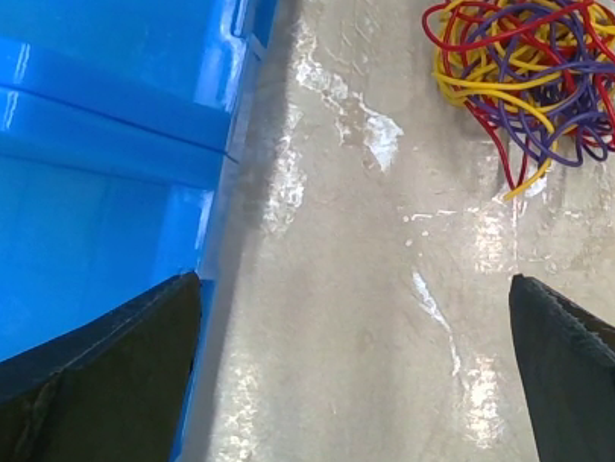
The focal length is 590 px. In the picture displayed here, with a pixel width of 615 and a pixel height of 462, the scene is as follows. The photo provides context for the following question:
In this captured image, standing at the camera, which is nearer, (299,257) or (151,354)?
(151,354)

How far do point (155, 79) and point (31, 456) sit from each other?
195mm

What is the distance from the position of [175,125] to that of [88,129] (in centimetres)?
2.8

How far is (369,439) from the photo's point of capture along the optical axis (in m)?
0.25

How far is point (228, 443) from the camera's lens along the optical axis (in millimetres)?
252

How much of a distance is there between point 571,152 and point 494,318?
0.08m

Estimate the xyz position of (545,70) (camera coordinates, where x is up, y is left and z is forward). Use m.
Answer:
(0.059, -0.088, 0.206)

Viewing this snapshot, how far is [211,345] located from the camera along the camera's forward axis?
25.3cm

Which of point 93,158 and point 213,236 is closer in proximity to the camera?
point 93,158

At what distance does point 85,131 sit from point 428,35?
0.15 metres

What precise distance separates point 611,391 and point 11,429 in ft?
0.26

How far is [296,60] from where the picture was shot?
0.825 ft

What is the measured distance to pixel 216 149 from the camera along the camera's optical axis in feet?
0.64

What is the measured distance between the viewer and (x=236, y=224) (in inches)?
9.94

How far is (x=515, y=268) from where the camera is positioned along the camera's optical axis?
24.4 cm

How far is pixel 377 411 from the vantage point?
0.25 metres

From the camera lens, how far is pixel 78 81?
6.09 inches

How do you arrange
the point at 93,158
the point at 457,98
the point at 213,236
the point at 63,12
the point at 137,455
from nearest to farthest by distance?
the point at 137,455, the point at 93,158, the point at 213,236, the point at 457,98, the point at 63,12

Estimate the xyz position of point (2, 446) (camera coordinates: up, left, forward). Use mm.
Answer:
(-26, 36, 77)

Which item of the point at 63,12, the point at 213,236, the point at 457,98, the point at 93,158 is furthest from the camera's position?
the point at 63,12

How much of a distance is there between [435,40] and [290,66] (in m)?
0.06

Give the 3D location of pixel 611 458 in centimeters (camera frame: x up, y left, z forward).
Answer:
(-3.3, -4.4, 8.3)
